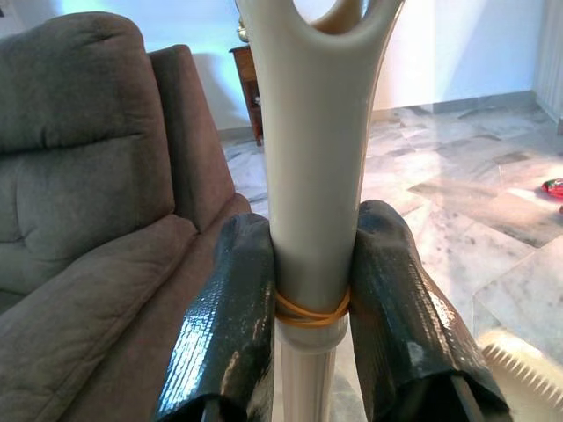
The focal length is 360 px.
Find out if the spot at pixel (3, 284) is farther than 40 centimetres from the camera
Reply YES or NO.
YES
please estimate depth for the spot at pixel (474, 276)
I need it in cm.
103.0 centimetres.
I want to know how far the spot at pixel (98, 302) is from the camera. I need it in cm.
Depth: 52.1 centimetres.
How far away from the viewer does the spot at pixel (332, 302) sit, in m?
Close to 0.088 metres.
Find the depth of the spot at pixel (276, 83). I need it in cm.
6.2 centimetres or so.
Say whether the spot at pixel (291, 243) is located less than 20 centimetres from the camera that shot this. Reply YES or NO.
YES
